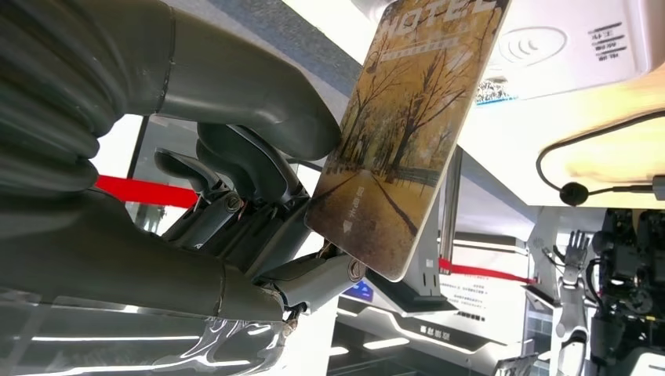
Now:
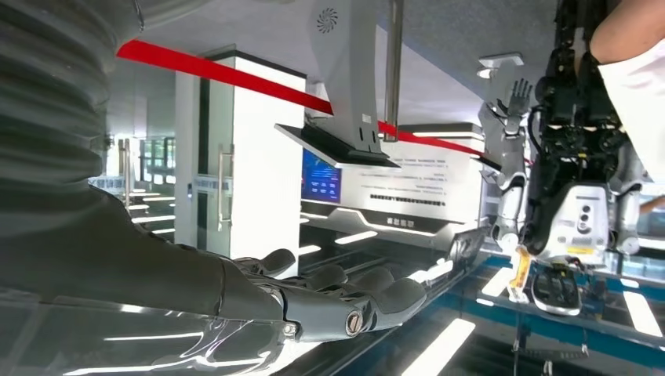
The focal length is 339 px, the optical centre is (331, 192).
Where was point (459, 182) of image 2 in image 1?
[502, 297]
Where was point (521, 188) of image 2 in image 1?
[583, 344]
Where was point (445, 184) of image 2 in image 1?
[485, 297]
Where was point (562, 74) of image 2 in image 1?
[621, 230]
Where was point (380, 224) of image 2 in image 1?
[413, 331]
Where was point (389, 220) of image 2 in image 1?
[422, 328]
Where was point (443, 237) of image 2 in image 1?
[483, 358]
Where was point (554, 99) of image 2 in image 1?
[613, 255]
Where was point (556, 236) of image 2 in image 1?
out of view
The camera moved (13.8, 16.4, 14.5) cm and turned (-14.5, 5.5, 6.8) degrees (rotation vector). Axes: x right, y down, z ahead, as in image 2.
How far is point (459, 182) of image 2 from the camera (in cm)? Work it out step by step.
Match in image 1: (502, 297)
Lens distortion: small
With the camera's turn undone = (502, 297) rotated by (14.5, -5.5, -6.8) degrees = (463, 189)
Disparity in y = 189 - 182 = 7 px, too small to triangulate
Estimated depth ~ 728.4 cm
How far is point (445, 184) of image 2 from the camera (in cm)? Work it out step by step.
Match in image 1: (485, 297)
Lens distortion: small
With the camera's turn undone = (485, 297) rotated by (14.5, -5.5, -6.8) degrees = (448, 191)
Disparity in y = 191 - 184 = 7 px, too small to triangulate
Estimated depth ~ 741.9 cm
